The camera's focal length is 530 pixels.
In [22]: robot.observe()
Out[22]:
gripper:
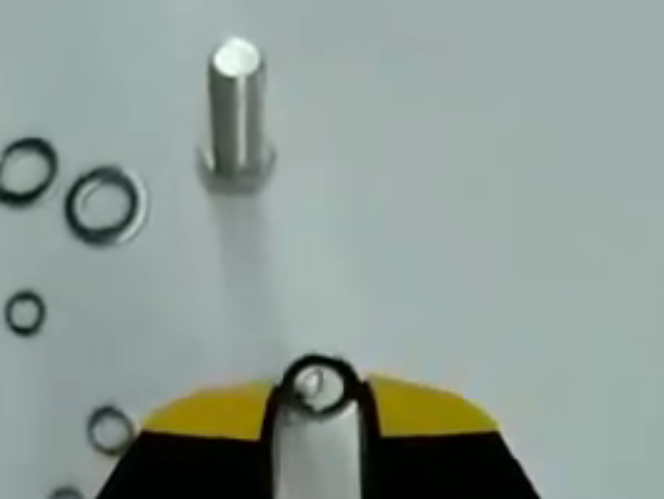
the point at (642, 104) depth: 28.1 centimetres.
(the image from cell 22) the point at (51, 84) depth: 22.7 centimetres.
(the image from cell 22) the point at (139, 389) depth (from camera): 18.3 centimetres.
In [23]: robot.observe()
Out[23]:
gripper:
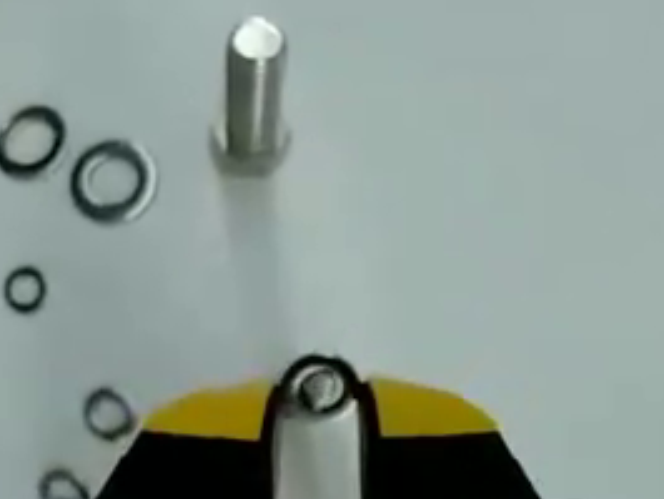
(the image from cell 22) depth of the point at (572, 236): 23.5 centimetres.
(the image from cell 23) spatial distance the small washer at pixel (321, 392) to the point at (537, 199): 14.7 centimetres.
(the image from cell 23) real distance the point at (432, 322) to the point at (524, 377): 4.6 centimetres.
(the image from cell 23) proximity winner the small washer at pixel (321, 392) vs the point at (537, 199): The small washer at pixel (321, 392).
